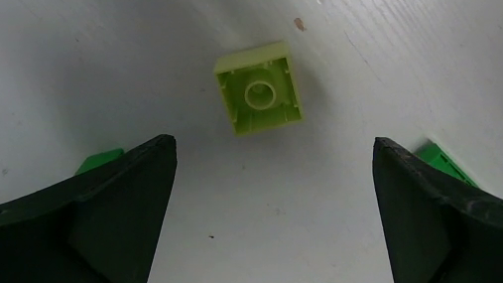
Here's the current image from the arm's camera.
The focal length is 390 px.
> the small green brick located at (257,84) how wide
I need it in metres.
0.031 metres.
